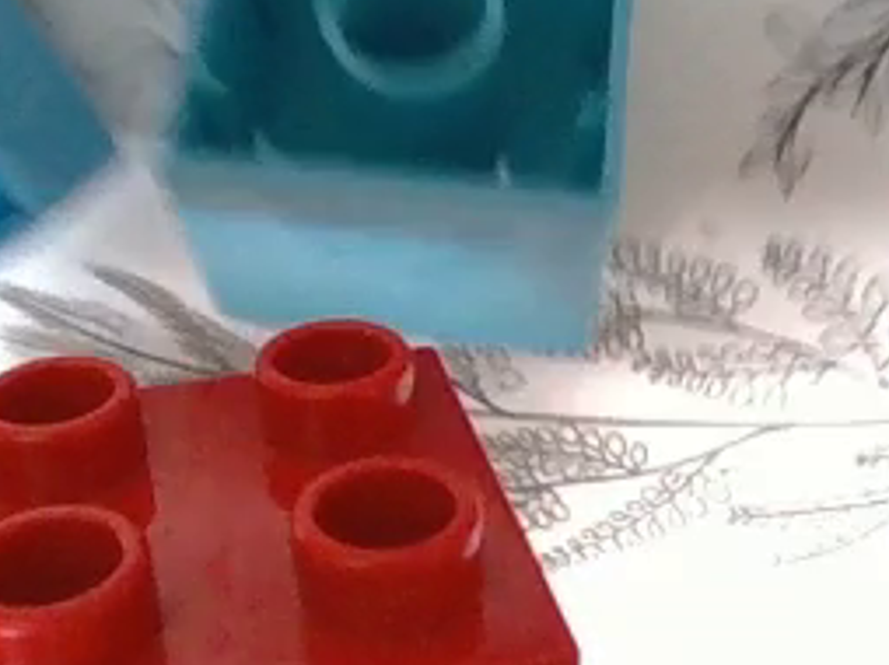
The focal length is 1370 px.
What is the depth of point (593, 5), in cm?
10.0
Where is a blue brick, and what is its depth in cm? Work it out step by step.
Position in the image: (400, 110)
Edge pixels: (195, 58), (624, 93)
Span in pixels = √((624 - 195)² + (93 - 58)²) = 430 px
Actual span ≈ 3.0 cm
Distance from the camera = focal length × actual span / span in pixels = 1370 × 3.0 / 430 = 9.6 cm
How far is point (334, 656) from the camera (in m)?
0.068
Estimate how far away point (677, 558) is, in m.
0.136
